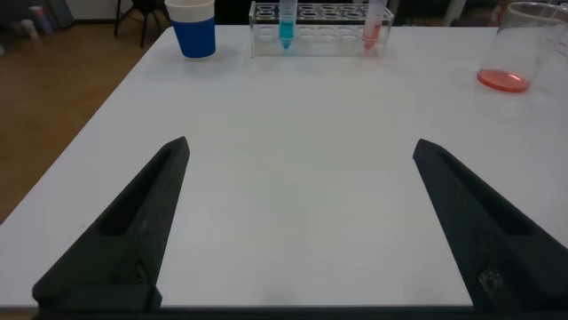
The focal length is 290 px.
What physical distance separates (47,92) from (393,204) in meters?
2.229

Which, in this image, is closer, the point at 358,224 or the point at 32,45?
the point at 358,224

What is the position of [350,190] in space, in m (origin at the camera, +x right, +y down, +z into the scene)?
(0.071, 0.031, 0.285)

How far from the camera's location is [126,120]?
0.370 meters

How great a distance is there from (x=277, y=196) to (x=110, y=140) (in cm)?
21.6

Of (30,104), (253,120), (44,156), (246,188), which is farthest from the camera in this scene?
(30,104)

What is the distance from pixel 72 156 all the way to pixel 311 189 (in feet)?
0.880

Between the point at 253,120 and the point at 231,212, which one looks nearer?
the point at 231,212

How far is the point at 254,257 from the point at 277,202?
0.195ft

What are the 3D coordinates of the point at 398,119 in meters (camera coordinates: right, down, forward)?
(0.157, -0.051, 0.375)

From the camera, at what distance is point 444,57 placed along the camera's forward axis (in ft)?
1.700

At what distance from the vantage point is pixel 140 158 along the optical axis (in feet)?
1.044

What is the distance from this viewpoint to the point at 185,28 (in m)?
0.451

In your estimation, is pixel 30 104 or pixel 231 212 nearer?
pixel 231 212

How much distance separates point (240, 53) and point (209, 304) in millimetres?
428

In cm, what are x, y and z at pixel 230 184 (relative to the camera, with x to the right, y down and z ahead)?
(-4.9, 2.6, 29.0)

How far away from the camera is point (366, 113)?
1.261 ft

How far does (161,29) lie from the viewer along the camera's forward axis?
8.357 ft

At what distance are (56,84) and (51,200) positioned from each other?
6.842 feet

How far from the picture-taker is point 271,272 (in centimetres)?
22.4

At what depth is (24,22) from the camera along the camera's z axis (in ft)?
7.776

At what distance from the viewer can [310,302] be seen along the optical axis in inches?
8.15

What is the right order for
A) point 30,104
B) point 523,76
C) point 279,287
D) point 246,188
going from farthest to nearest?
point 30,104
point 523,76
point 246,188
point 279,287
